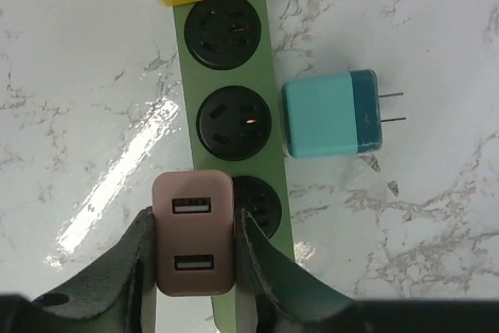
The teal charger width?
1.8 inches
